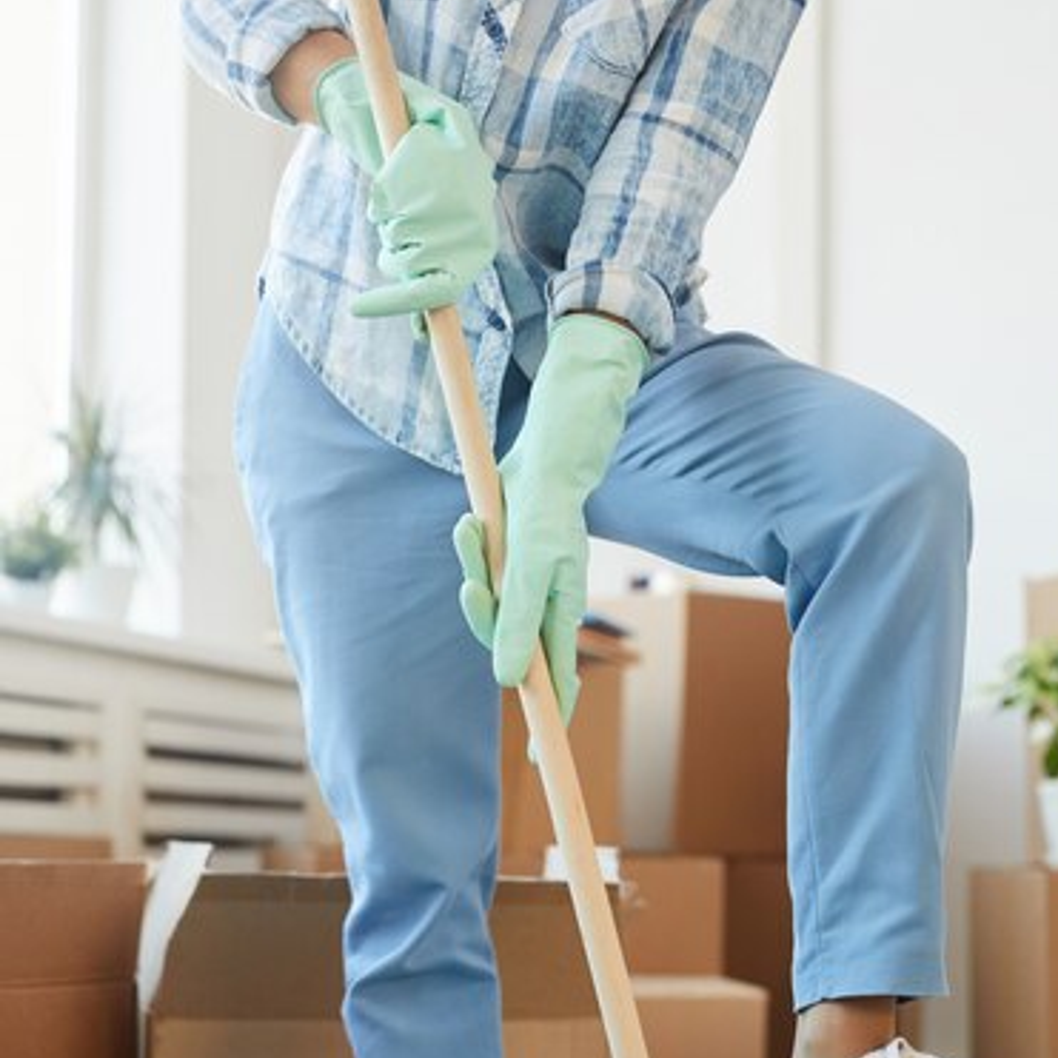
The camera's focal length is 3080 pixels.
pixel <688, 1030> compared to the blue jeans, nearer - The blue jeans.
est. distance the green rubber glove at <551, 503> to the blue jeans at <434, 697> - 0.27 m.
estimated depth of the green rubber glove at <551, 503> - 2.26 m.
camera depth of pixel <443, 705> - 2.48 m.
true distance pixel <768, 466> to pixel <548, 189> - 0.36 m.
